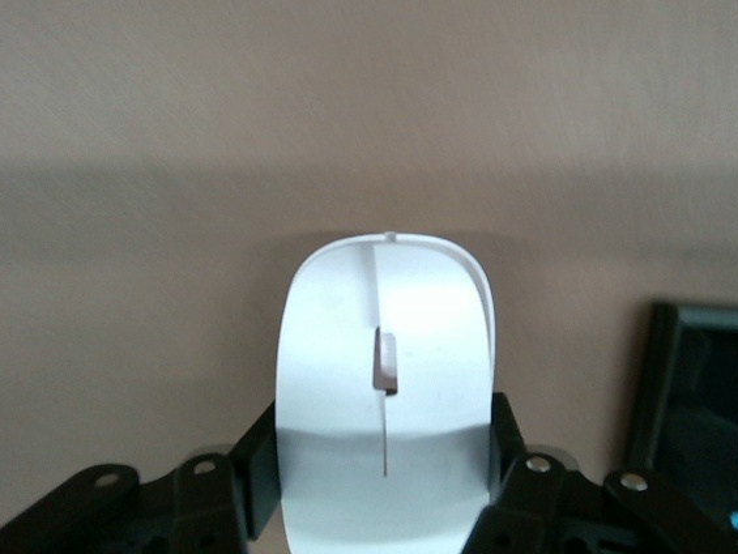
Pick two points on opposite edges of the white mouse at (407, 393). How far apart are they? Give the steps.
Physical size ~ 5.6 cm
Edges: (277, 393), (490, 393)
Apparent size = 490 - 277 = 213 px
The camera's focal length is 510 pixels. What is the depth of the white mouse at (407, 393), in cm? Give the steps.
Depth = focal length * physical size / apparent size = 510 * 5.6 / 213 = 13.4 cm
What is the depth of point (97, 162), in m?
0.153
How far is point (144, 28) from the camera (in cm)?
14.7
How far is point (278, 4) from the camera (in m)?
0.148
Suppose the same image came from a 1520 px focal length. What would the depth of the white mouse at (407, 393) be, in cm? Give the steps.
Depth = focal length * physical size / apparent size = 1520 * 5.6 / 213 = 40.0 cm
